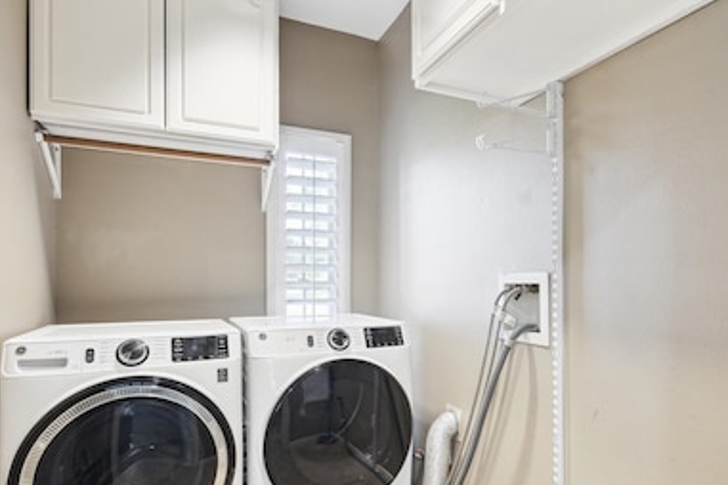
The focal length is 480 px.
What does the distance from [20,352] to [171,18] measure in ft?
4.70

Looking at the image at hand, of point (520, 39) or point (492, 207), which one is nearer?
point (520, 39)

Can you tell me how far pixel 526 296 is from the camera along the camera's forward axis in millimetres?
1613

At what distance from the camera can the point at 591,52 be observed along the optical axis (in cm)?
132

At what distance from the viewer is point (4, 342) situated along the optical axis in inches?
64.9

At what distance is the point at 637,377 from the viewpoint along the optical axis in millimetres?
1162

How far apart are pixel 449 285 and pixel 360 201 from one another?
0.97 meters

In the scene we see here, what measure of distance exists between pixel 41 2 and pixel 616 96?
208 cm

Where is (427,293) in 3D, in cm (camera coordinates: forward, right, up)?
(232, 32, -25)

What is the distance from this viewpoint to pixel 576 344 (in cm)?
137

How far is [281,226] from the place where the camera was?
8.94 feet

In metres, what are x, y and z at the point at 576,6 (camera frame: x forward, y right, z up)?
(1.11, 0.50, 0.54)

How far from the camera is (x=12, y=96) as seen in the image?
1.90 metres

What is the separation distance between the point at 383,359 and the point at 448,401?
40 centimetres

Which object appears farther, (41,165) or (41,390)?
(41,165)

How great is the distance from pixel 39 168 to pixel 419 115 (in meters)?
1.64

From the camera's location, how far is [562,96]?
147cm

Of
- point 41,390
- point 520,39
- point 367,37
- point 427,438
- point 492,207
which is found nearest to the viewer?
point 520,39

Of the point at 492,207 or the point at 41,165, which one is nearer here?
the point at 492,207

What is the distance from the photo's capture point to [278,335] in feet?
6.17

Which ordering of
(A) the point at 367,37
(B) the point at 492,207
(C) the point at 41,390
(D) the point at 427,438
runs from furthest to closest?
1. (A) the point at 367,37
2. (D) the point at 427,438
3. (B) the point at 492,207
4. (C) the point at 41,390

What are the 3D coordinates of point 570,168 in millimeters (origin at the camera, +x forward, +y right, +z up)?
(1434, 641, 223)

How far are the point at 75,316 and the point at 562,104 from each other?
2232mm
